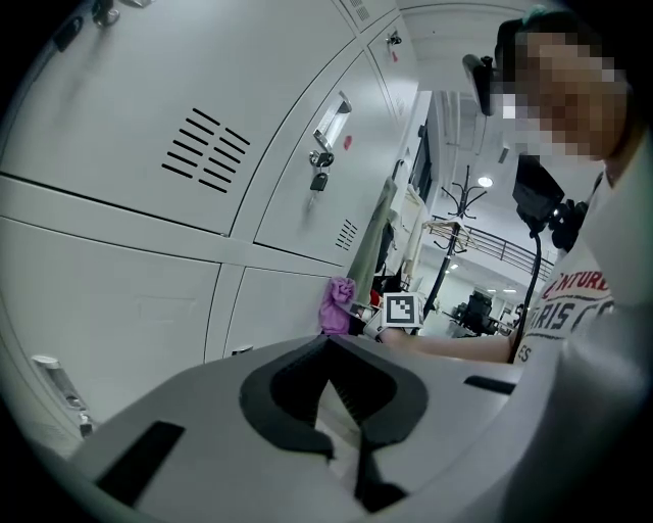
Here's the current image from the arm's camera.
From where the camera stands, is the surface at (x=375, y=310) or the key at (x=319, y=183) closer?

The key at (x=319, y=183)

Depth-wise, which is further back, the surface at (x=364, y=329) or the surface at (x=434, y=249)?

The surface at (x=434, y=249)

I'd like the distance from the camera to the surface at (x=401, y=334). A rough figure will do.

0.27 metres

